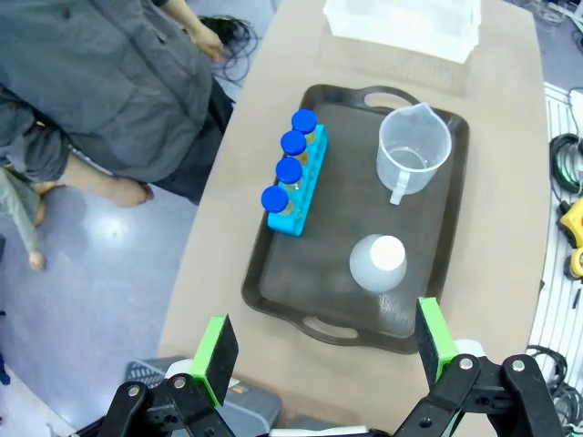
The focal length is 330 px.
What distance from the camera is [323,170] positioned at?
0.531m

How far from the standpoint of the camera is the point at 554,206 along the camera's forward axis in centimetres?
56.9

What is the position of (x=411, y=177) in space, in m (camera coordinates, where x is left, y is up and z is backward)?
(-0.153, 0.060, -0.411)

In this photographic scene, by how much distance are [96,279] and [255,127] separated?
1530 mm

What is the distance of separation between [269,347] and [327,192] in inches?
10.27

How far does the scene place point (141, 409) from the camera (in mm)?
83

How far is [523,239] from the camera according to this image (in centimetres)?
45.5

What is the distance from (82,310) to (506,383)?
6.612 ft

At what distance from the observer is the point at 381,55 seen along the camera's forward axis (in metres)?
0.566

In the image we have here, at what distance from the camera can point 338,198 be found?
1.698 feet

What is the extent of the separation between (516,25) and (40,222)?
257.7cm

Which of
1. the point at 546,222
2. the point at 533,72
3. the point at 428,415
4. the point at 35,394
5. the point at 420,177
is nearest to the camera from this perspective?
the point at 428,415

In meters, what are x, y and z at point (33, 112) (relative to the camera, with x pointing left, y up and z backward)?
(0.432, 0.185, -0.404)

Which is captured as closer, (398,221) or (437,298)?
(437,298)

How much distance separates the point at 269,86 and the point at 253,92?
0.031m

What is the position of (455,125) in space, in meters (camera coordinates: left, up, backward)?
(-0.274, 0.168, -0.500)

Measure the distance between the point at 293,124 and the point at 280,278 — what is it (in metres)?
0.232

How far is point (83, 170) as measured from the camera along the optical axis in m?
0.560

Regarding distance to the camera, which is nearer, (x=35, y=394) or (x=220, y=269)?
(x=220, y=269)

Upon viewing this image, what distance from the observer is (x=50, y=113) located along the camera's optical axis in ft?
1.384

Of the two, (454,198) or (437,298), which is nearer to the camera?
(437,298)

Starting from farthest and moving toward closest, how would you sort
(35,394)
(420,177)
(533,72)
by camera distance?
(35,394), (533,72), (420,177)

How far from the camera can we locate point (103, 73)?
16.99 inches
